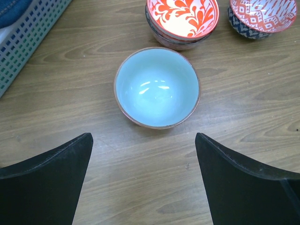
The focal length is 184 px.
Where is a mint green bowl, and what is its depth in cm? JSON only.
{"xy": [157, 87], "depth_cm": 29.0}
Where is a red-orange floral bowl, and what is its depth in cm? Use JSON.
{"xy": [183, 19], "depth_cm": 32.3}
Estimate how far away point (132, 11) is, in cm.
35.0
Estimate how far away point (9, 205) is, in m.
0.064
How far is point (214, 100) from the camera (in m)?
0.320
